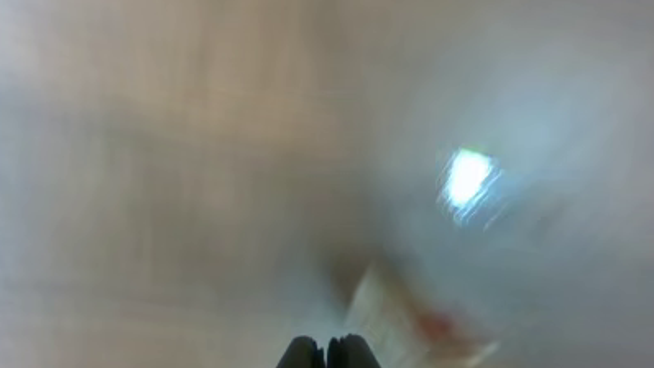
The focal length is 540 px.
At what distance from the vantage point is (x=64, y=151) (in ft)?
0.633

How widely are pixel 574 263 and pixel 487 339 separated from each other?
0.063 metres

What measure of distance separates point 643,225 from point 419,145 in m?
0.154

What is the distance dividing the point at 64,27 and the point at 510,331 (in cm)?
25.9

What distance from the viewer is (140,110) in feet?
0.641

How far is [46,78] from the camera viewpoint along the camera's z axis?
0.598ft

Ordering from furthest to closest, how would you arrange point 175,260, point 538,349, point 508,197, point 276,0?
point 538,349 → point 508,197 → point 175,260 → point 276,0

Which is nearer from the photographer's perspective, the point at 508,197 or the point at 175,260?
the point at 175,260

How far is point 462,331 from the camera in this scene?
28.4cm

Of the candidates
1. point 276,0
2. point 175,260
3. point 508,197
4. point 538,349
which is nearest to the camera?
point 276,0

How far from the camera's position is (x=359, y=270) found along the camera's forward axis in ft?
0.818

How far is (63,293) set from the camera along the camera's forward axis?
0.696 ft

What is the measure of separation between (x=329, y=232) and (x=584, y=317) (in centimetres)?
17.4

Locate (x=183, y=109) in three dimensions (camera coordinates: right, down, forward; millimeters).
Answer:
(-54, -28, 200)

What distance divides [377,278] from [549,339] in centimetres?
12.6

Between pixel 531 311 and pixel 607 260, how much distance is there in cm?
5.2

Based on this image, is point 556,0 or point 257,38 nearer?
point 257,38

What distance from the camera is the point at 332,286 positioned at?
249mm

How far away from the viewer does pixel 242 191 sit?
0.219m

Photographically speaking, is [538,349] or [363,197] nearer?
[363,197]

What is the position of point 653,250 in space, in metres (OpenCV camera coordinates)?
(0.188, 0.038, 0.305)

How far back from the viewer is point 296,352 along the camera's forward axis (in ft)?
0.279

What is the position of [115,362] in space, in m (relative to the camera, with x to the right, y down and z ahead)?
(-0.091, 0.076, 0.230)
